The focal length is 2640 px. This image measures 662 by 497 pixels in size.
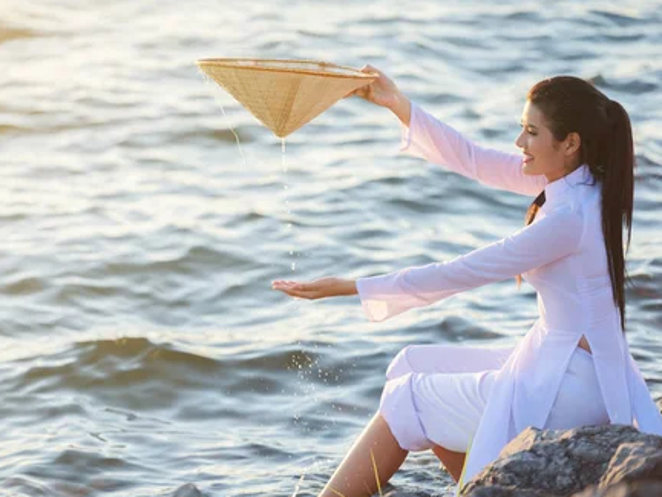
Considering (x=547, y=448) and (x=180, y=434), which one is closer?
(x=547, y=448)

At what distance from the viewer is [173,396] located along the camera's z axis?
17.1 m

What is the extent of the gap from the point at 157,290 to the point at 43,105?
820cm

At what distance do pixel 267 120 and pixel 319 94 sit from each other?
358 mm

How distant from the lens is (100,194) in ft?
79.8

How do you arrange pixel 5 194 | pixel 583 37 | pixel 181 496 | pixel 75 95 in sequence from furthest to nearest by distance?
pixel 583 37 > pixel 75 95 > pixel 5 194 > pixel 181 496

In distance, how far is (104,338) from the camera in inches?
737

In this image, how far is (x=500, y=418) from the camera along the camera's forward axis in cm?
1073

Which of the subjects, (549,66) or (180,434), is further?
(549,66)

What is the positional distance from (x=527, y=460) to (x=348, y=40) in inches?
925

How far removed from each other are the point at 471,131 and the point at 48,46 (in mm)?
6935

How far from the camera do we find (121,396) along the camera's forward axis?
672 inches

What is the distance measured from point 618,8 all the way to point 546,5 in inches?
41.9

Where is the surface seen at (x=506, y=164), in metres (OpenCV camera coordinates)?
(0.83, -0.40, 12.58)

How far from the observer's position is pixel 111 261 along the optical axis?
2160 centimetres

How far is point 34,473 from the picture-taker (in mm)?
14783

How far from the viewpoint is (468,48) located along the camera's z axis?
3333 cm

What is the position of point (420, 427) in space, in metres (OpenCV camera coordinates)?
(0.37, 0.74, 11.00)

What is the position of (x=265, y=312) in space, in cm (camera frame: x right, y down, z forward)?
(-49, 48, 1986)

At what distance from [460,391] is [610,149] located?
1181 millimetres

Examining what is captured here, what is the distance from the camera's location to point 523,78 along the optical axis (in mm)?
31345

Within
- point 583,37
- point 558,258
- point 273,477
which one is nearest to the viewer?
point 558,258
